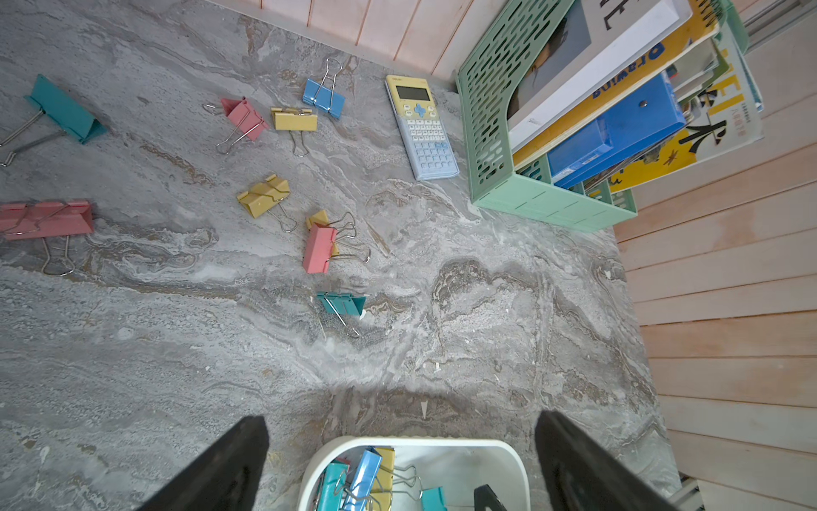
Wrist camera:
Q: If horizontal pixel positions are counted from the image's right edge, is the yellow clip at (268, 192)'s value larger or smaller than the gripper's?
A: larger
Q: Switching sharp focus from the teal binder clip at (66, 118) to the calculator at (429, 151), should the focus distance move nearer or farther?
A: farther
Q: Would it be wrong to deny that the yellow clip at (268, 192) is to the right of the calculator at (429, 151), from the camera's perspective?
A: no
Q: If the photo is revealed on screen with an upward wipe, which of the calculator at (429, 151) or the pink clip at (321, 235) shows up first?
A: the pink clip
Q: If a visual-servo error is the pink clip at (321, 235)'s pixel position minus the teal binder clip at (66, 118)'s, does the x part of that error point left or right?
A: right
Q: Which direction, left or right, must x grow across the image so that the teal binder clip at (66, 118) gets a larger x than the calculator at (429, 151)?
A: left
